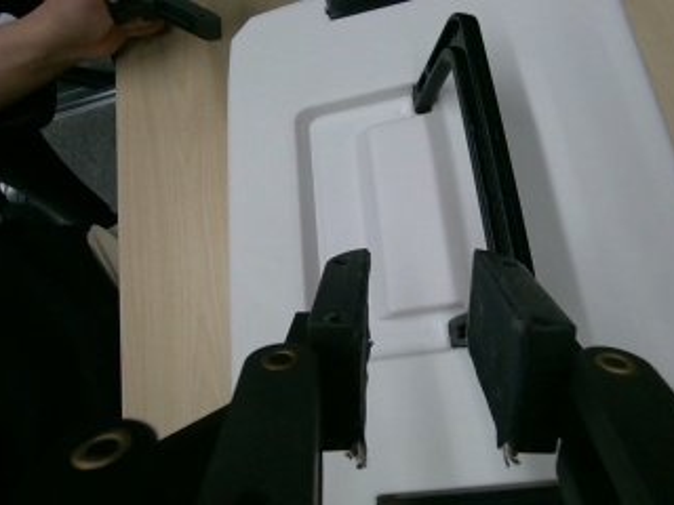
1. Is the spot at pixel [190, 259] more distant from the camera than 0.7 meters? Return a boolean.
false
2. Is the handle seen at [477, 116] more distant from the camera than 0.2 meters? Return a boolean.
false
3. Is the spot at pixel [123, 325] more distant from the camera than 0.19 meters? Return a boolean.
true
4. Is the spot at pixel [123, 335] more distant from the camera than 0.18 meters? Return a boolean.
true
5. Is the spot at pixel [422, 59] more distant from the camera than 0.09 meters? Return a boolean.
true
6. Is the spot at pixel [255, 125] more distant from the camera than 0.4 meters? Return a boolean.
false
